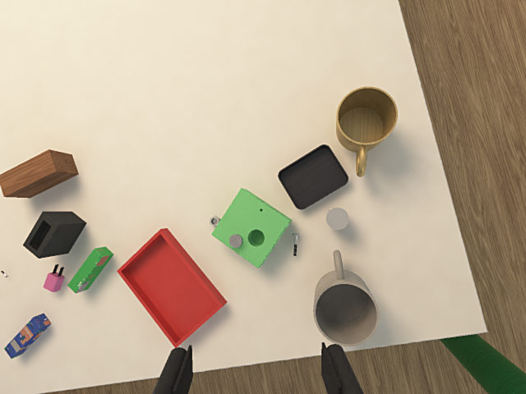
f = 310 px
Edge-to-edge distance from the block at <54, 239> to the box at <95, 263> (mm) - 52 millimeters
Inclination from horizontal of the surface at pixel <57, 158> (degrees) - 90 degrees
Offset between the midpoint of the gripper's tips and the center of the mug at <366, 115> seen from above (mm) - 214 millimeters
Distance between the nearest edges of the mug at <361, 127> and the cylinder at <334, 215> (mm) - 51 millimeters
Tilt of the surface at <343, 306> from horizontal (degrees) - 0 degrees
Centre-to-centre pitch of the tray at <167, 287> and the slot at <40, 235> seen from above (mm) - 228 millimeters
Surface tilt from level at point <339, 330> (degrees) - 90 degrees
